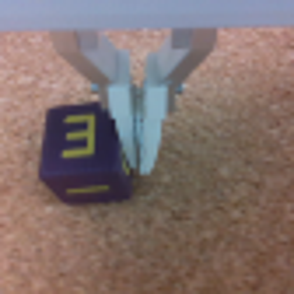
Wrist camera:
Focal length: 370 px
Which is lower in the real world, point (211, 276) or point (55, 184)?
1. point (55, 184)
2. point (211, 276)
2
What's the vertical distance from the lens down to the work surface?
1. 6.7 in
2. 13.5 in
1
